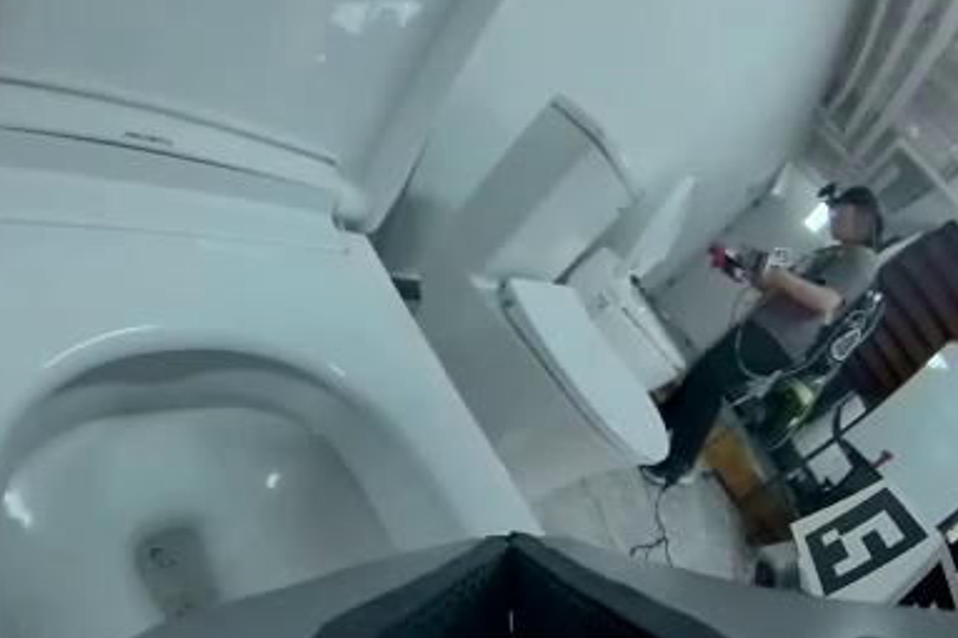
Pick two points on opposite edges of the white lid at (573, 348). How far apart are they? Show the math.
Actual span ≈ 42.7 cm
Opposite edges: (522, 280), (657, 460)
Apparent span = sqrt((657 - 522)^2 + (460 - 280)^2) = 225 px
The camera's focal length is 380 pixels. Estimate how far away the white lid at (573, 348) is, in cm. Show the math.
Distance = focal length * actual span / apparent span = 380 * 42.7 / 225 = 72.1 cm
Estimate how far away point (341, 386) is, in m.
0.252
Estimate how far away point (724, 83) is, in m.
1.305
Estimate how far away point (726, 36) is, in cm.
103.3
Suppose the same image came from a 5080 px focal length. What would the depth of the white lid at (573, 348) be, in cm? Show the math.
Distance = focal length * actual span / apparent span = 5080 * 42.7 / 225 = 964.1 cm
